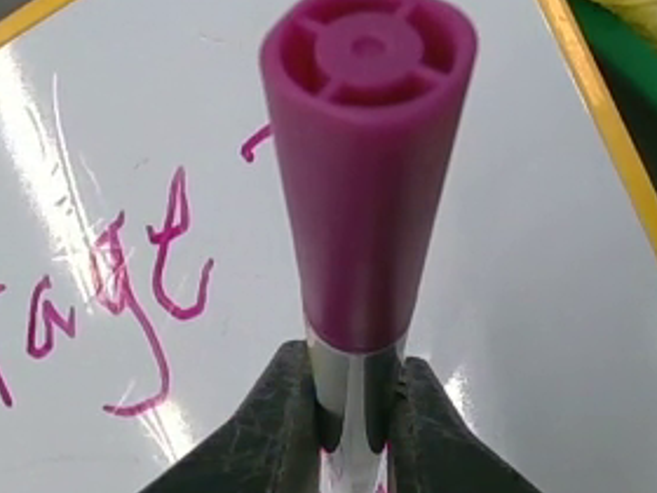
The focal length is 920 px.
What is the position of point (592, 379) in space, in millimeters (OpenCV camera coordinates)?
(62, 31, 214)

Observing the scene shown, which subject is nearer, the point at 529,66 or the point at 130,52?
the point at 529,66

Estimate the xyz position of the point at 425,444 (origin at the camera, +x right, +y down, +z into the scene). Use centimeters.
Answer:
(1.1, 2.2, 9.9)

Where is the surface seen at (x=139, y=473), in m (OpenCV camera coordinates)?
(-0.052, 0.063, 0.255)

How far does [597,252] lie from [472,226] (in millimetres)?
30

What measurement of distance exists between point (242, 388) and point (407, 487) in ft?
0.514

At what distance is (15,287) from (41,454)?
0.048 metres

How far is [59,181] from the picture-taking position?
253 mm

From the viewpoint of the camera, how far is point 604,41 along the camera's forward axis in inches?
11.56

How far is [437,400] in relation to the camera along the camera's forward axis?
0.117 metres

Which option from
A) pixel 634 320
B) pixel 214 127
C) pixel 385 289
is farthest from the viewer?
pixel 214 127

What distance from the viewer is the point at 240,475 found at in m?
0.091

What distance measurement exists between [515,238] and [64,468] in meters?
0.144

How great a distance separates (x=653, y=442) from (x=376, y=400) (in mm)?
126

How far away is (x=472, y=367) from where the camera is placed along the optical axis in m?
0.223

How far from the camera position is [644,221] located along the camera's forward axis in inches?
8.19

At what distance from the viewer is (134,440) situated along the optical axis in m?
0.255

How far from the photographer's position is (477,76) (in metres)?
0.215

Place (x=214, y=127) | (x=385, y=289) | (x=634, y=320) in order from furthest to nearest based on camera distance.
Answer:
(x=214, y=127) > (x=634, y=320) > (x=385, y=289)

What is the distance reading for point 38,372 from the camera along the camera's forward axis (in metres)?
0.262

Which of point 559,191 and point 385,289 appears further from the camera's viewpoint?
point 559,191
